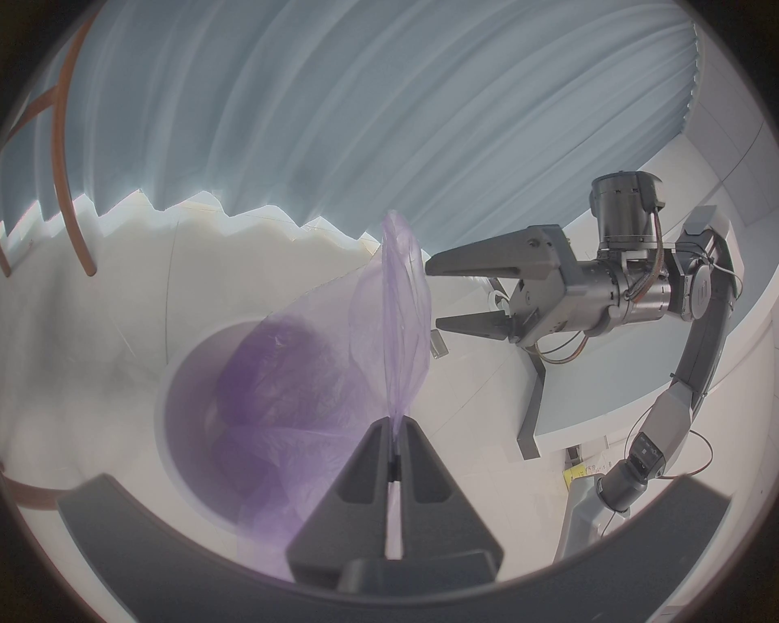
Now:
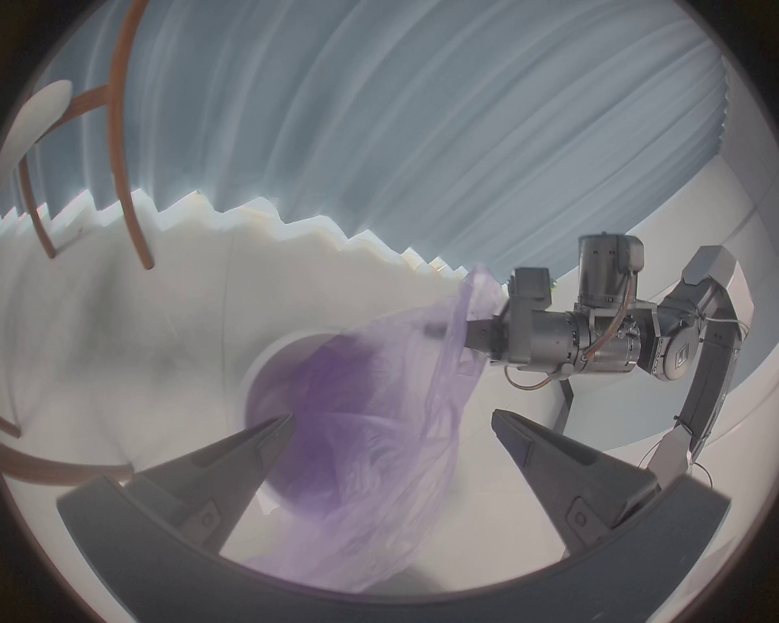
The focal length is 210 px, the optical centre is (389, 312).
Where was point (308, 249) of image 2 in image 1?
[256, 241]
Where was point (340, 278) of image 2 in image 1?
[292, 268]
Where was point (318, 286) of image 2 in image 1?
[269, 279]
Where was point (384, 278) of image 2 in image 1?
[340, 265]
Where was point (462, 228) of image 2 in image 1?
[419, 209]
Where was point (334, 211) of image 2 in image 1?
[282, 199]
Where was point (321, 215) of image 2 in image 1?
[268, 205]
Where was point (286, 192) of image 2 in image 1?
[229, 183]
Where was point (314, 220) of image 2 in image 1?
[261, 211]
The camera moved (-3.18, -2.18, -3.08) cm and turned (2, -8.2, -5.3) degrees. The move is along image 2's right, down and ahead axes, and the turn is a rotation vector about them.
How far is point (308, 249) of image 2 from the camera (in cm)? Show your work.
In image 1: (256, 241)
Lens distortion: too large to triangulate
Depth by eye ≈ 61.2 cm
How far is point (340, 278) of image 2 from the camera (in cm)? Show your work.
In image 1: (292, 268)
Lens distortion: small
With the camera's turn undone = (292, 268) rotated by (-2, 8.2, 5.3) degrees = (331, 271)
Parallax in x = 331 − 340 = -9 px, too small to triangulate
Depth by eye ≈ 63.6 cm
